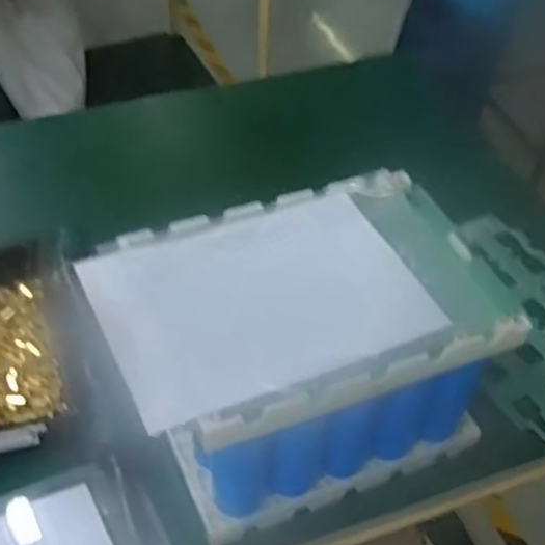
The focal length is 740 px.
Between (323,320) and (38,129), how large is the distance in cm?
61.5

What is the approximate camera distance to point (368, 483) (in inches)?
22.42

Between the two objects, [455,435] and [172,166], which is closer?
[455,435]

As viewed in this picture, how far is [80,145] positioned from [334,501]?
632mm

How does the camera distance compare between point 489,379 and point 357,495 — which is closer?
point 357,495

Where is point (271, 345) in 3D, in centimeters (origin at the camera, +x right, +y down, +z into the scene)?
(-0.1, 4.8, 47.0)

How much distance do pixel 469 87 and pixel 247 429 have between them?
1536 millimetres

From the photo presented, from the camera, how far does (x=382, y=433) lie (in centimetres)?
54.5

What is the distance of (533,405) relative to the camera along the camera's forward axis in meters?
0.633

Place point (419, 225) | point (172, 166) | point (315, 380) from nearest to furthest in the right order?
point (315, 380), point (419, 225), point (172, 166)

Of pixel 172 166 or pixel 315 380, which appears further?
pixel 172 166

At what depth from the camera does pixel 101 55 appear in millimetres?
2031

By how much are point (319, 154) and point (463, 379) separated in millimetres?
625

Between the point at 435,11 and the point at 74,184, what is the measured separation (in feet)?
3.360

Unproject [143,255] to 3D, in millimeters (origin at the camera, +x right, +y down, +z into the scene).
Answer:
(-89, -9, 522)

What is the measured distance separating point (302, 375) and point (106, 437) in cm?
20.3

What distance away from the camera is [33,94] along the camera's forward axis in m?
1.606

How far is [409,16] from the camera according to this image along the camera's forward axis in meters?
1.742

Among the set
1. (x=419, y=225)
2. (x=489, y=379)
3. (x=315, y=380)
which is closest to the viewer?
(x=315, y=380)

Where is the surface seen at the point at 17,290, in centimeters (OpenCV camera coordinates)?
(-22.2, 1.8, 65.4)

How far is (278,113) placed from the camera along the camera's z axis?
1083mm

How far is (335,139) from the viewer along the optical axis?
1.107m

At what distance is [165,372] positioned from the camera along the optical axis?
0.447m
